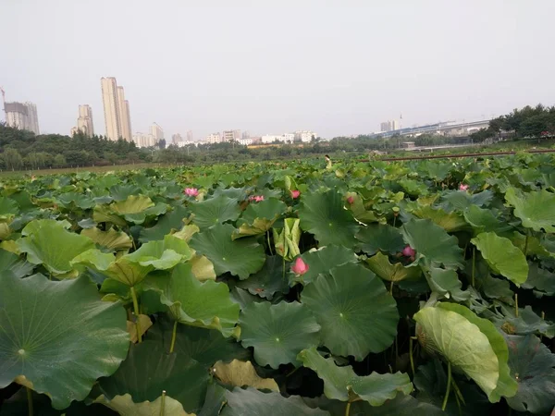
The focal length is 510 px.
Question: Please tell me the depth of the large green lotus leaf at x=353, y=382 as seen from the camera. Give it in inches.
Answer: 80.6 inches.

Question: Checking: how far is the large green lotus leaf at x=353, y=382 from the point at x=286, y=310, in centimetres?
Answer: 39.1 centimetres.

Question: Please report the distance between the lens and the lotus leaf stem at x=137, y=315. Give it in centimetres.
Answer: 205.2 centimetres.

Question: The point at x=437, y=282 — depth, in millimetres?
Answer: 2086 millimetres.

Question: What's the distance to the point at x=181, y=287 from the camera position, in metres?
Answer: 2.060 metres.

